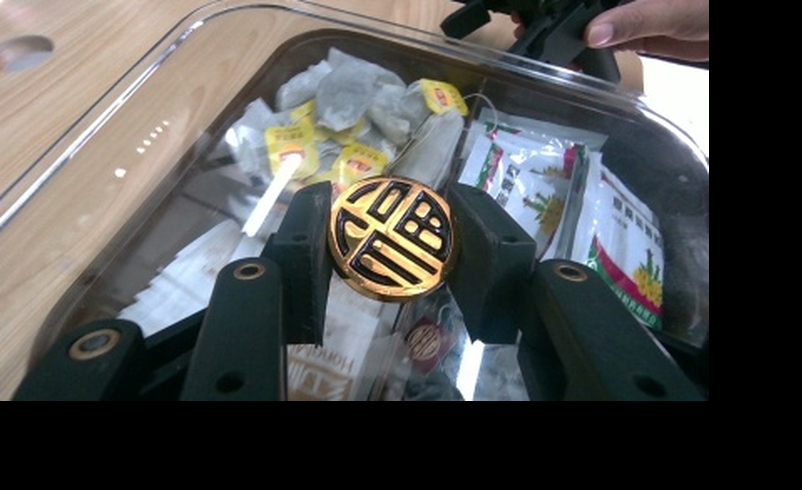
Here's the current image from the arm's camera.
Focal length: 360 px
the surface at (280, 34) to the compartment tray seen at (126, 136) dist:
6.4 inches
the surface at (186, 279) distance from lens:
7.2 inches
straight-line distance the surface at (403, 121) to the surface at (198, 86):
7.1 inches
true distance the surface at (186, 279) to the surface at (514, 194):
6.9 inches
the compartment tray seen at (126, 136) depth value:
10.5 inches
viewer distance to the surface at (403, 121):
8.9 inches
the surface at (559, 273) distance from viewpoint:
2.7 inches
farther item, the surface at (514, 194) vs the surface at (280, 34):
the surface at (280, 34)
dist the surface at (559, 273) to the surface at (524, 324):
0.5 inches
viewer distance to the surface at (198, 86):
11.7 inches
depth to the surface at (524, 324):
2.9 inches
